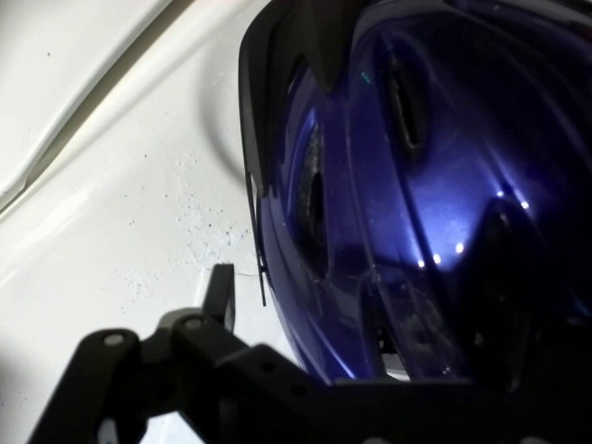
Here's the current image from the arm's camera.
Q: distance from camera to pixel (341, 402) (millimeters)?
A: 80 millimeters
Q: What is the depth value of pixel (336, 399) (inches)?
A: 3.2 inches
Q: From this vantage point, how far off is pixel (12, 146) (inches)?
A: 9.6 inches
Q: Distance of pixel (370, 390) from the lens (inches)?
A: 3.7 inches
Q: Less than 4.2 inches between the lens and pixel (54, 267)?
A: no
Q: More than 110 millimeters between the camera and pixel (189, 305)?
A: yes
